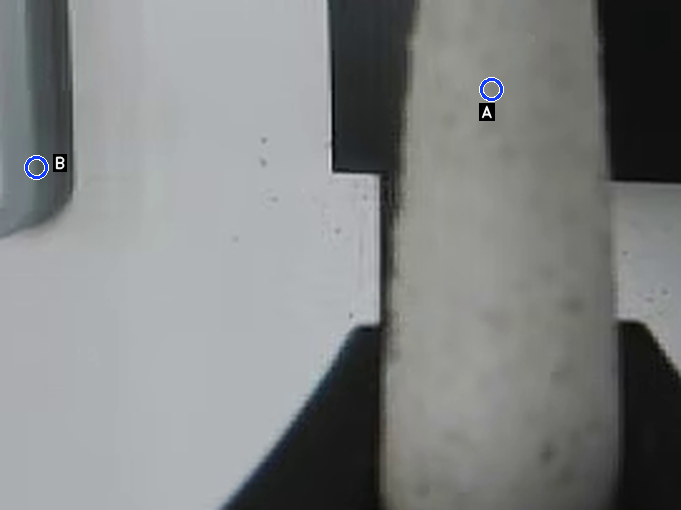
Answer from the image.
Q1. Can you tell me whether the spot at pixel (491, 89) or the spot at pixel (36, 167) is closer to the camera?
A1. The spot at pixel (491, 89)

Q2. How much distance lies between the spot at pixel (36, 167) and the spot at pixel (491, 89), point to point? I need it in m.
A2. Approx. 0.183 m

